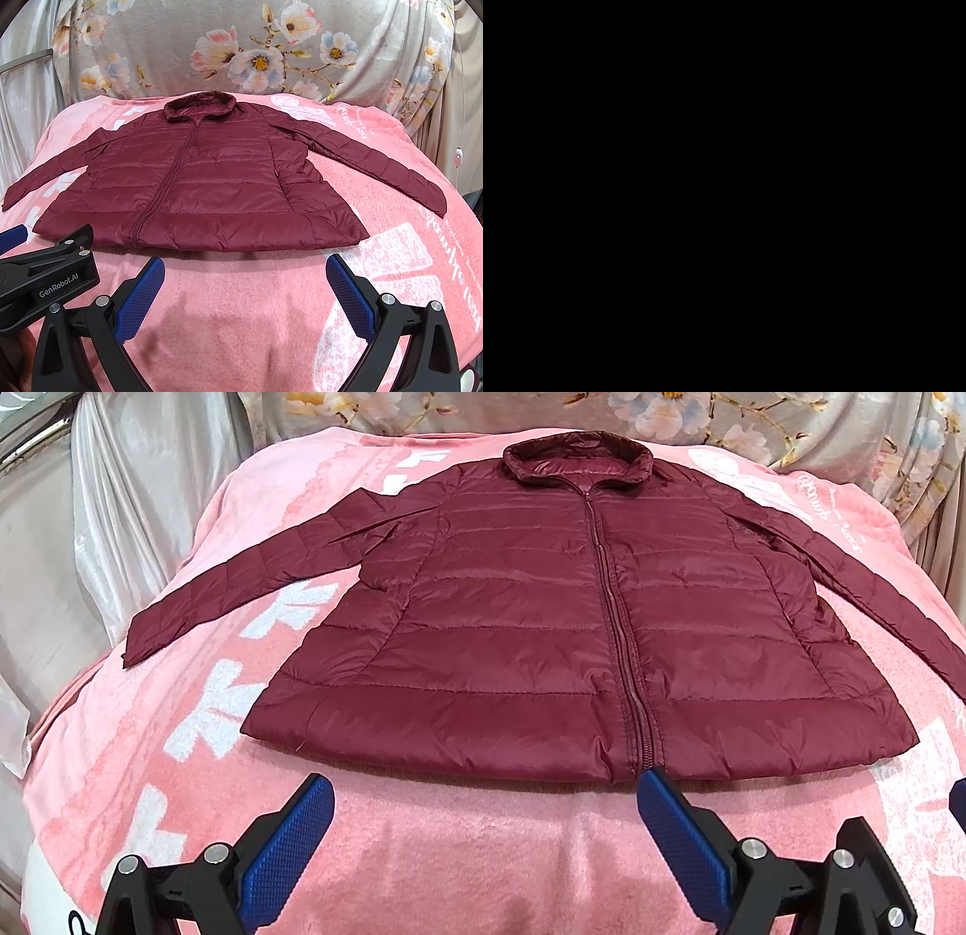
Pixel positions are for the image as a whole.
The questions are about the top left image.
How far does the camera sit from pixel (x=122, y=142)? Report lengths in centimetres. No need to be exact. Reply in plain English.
The camera sees pixel (x=122, y=142) at a depth of 44 cm.

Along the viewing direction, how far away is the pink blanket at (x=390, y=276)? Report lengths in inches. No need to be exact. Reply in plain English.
From the viewpoint of this photo, the pink blanket at (x=390, y=276) is 7 in away.

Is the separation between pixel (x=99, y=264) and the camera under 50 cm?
Yes.

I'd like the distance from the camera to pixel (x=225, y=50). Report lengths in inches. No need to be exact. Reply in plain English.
From the lens, pixel (x=225, y=50) is about 22 in away.

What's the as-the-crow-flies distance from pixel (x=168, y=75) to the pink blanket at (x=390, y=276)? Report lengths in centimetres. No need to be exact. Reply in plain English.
The distance of pixel (x=168, y=75) from the pink blanket at (x=390, y=276) is about 86 cm.

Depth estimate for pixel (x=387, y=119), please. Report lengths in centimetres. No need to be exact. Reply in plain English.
The distance between the lens and pixel (x=387, y=119) is 63 cm.

